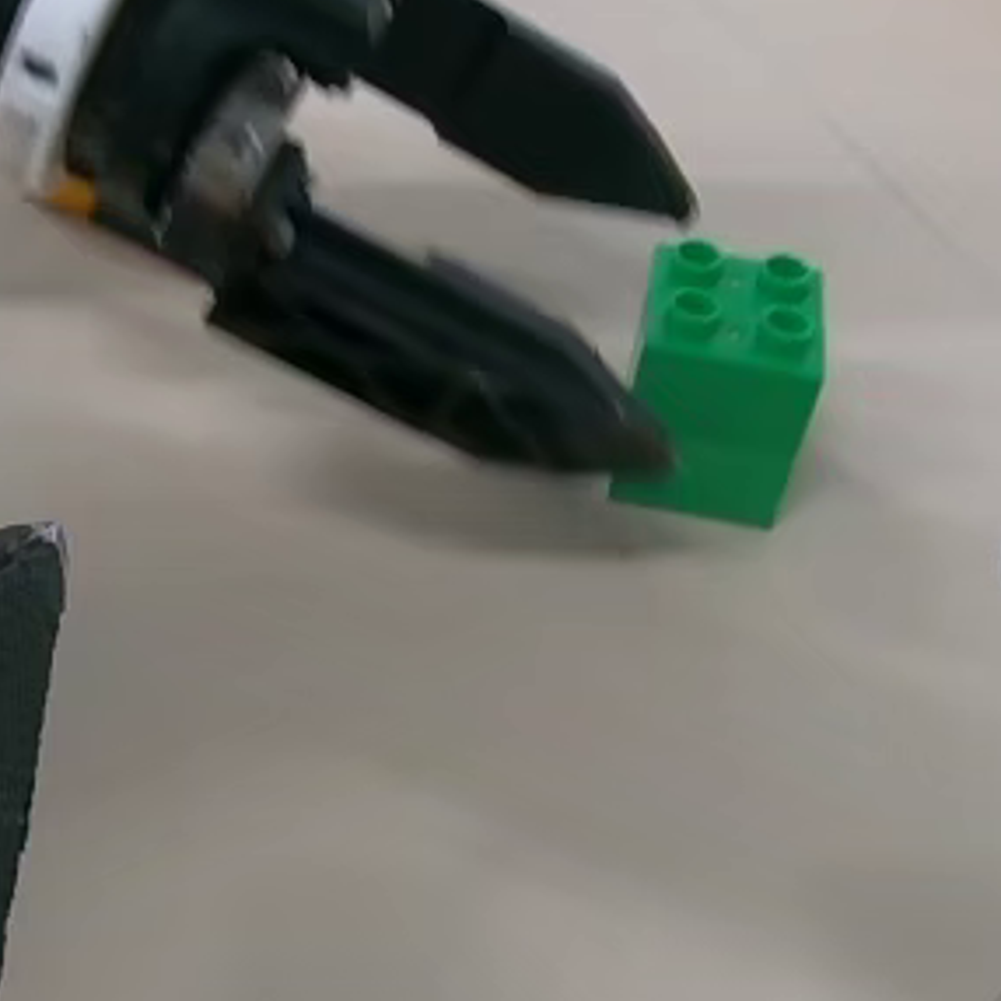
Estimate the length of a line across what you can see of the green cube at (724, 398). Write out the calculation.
True span ≈ 4.7 cm
Edge pixels: (703, 516), (749, 261)
Span in the image = √((749 − 703)² + (516 − 261)²) = 259 px
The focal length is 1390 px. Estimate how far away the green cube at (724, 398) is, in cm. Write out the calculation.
Distance = focal length × true span / span in the image = 1390 × 4.7 / 259 = 25.2 cm
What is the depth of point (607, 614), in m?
0.23
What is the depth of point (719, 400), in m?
0.24
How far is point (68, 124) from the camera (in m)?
0.21
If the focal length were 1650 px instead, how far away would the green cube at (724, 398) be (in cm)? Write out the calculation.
Distance = focal length × true span / span in the image = 1650 × 4.7 / 259 = 29.9 cm
